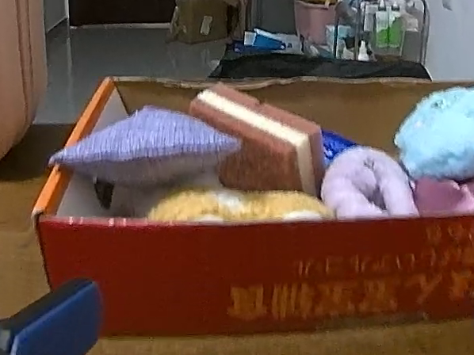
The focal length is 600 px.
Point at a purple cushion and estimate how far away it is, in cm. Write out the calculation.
Pixel: (156, 145)
Endpoints: (67, 146), (239, 146)
Size in the image = 239 - 67 = 172 px
Actual size ≈ 9.2 cm
Depth = focal length * actual size / size in the image = 600 * 9.2 / 172 = 32.1 cm
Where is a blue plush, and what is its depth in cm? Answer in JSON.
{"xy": [460, 131], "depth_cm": 34.4}
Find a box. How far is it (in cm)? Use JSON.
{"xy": [169, 280], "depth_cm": 26.9}
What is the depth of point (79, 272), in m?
0.26
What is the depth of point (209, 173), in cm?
33.0
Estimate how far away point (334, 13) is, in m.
2.31
